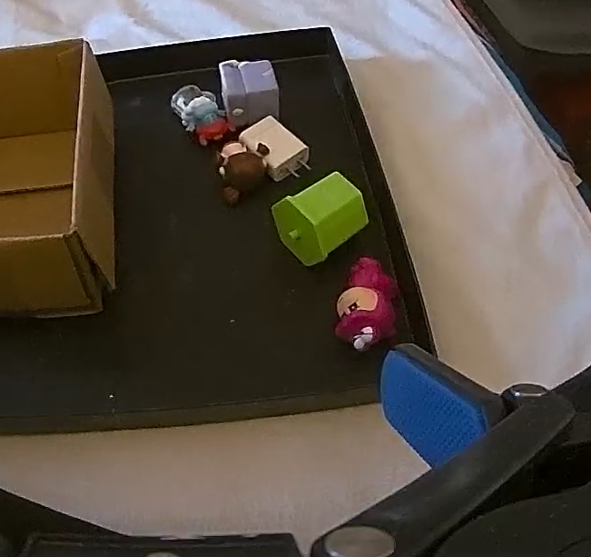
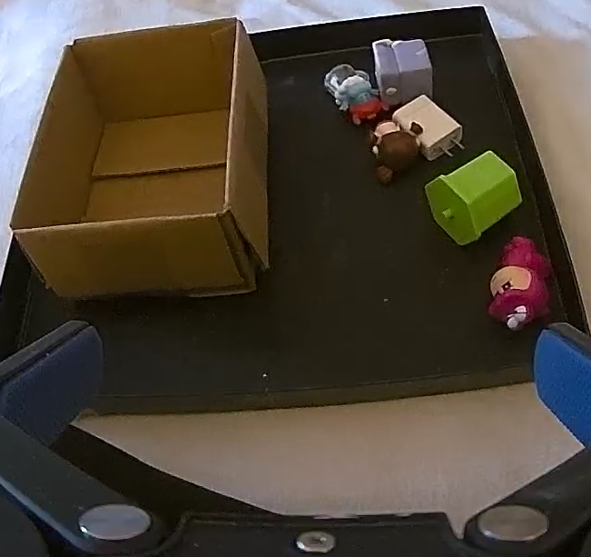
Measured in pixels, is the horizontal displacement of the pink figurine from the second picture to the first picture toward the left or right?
Left.
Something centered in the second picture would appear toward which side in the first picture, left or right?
Left.
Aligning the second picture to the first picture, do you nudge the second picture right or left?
Left.
